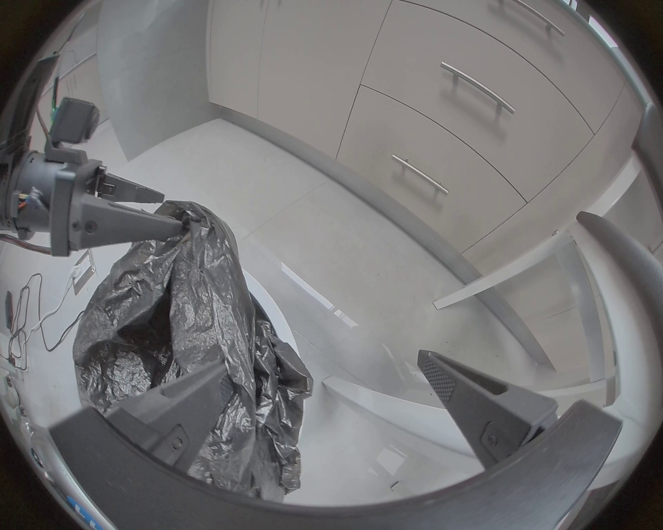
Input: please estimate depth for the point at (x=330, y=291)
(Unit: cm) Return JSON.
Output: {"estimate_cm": 42.1}
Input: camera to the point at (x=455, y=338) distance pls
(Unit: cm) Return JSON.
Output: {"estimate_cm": 44.2}
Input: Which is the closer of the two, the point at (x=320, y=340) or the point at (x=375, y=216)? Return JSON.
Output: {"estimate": "point at (x=320, y=340)"}
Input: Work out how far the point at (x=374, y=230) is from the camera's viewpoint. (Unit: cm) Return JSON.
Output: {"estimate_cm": 54.4}
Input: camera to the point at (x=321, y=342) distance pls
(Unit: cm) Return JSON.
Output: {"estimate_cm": 36.4}
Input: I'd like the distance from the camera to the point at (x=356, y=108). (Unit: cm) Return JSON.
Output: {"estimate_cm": 34.3}
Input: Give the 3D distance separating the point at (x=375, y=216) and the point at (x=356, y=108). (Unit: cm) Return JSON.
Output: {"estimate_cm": 32.6}
